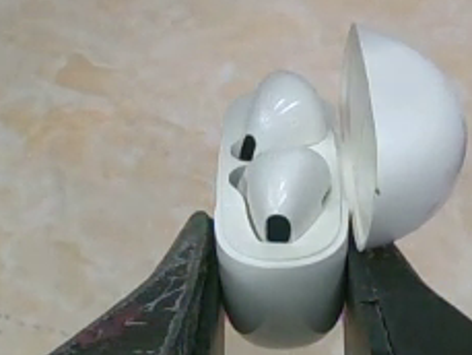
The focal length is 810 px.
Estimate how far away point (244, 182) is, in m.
0.13
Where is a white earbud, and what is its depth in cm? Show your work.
Pixel: (285, 116)
Endpoints: (246, 120), (322, 101)
Apparent size = sqrt((322 - 246)^2 + (120 - 101)^2) = 78 px
Actual size ≈ 1.3 cm
Depth = focal length * actual size / apparent size = 810 * 1.3 / 78 = 13.5 cm
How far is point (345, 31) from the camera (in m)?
0.50
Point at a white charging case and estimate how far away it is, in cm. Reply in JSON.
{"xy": [394, 147], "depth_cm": 11.7}
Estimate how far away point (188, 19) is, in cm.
49.4
